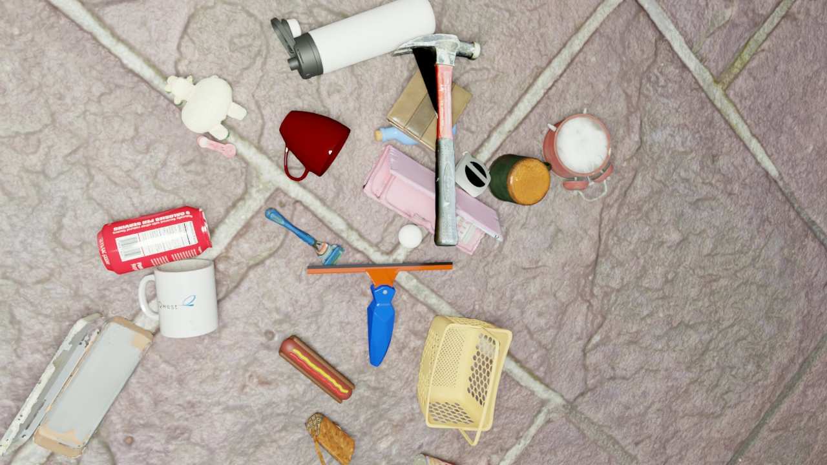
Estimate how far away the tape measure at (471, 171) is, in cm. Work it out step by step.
Endpoints: (456, 164), (487, 187)
Real size ≈ 6.6 cm
Apparent size = √((487 - 456)² + (187 - 164)²) = 39 px
Focal length ≈ 590 px
Depth = focal length · real size / apparent size = 590 · 6.6 / 39 = 99.8 cm
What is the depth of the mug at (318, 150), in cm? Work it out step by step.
Endpoints: (279, 130), (350, 130)
Real size ≈ 10.7 cm
Apparent size = 350 - 279 = 71 px
Depth = focal length · real size / apparent size = 590 · 10.7 / 71 = 88.9 cm
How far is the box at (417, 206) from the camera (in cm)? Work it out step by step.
Endpoints: (373, 166), (502, 241)
Real size ≈ 24.2 cm
Apparent size = √((502 - 373)² + (241 - 166)²) = 149 px
Depth = focal length · real size / apparent size = 590 · 24.2 / 149 = 95.8 cm
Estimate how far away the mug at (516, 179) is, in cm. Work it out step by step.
Endpoints: (490, 179), (550, 179)
Real size ≈ 10.3 cm
Apparent size = 550 - 490 = 60 px
Depth = focal length · real size / apparent size = 590 · 10.3 / 60 = 101.3 cm
